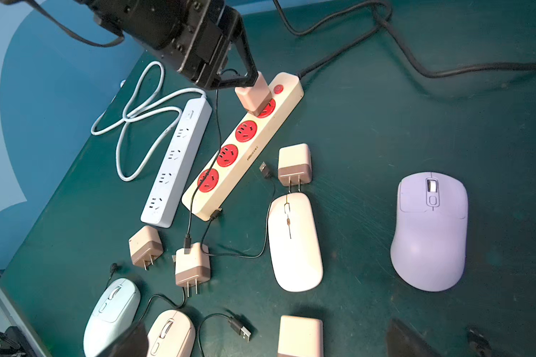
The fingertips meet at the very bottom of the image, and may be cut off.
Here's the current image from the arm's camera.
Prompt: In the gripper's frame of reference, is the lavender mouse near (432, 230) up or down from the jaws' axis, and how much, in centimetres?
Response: Down 3.1 centimetres

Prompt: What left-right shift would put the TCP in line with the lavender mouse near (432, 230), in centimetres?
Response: Right 15.9 centimetres

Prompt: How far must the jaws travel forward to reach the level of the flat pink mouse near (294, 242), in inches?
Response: Approx. 6.6 inches

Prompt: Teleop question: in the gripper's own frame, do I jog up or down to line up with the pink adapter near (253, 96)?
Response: Up

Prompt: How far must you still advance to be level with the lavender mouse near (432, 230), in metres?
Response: Approx. 0.128 metres

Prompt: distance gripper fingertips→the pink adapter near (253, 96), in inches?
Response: Approx. 12.5 inches

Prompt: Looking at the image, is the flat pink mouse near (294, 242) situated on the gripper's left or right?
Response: Right

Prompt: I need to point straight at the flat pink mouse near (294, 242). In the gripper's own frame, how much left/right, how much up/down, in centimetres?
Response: Right 3.8 centimetres, down 7.2 centimetres

